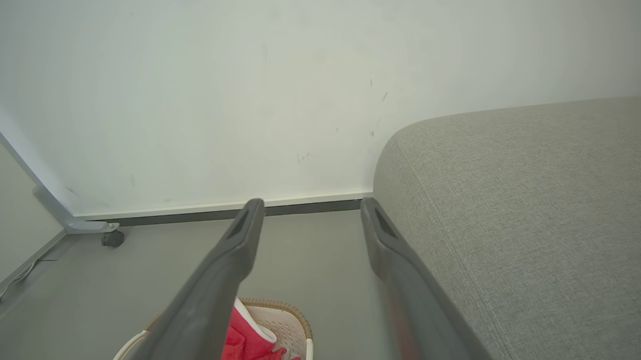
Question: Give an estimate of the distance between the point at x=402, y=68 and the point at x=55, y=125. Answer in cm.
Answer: 96.3cm

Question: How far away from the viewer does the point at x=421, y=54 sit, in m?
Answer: 0.523m

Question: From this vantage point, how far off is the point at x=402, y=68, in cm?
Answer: 54.1cm

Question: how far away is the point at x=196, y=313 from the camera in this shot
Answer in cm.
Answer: 6.4cm

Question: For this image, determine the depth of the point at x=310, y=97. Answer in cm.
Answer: 59.1cm

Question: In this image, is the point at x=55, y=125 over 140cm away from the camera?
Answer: no

